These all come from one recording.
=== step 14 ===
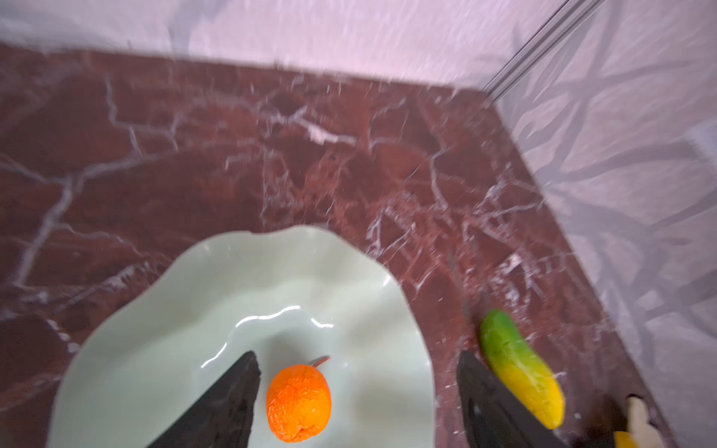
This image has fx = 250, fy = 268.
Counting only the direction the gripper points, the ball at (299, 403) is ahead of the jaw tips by 4.3 centimeters.
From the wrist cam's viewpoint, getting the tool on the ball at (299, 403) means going down.
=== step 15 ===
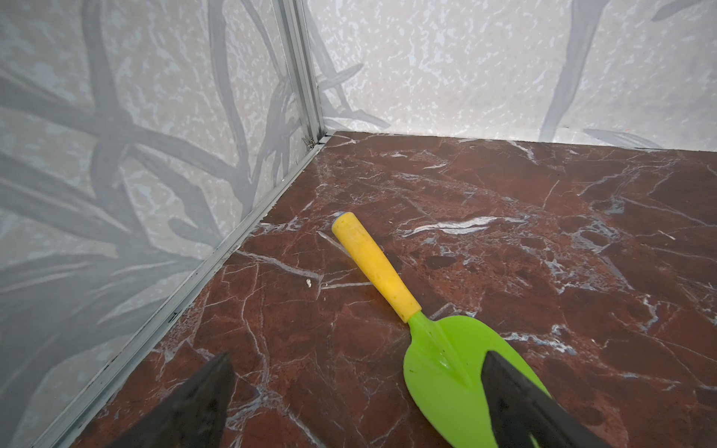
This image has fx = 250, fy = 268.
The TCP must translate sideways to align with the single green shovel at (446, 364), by 6.1 centimeters right.
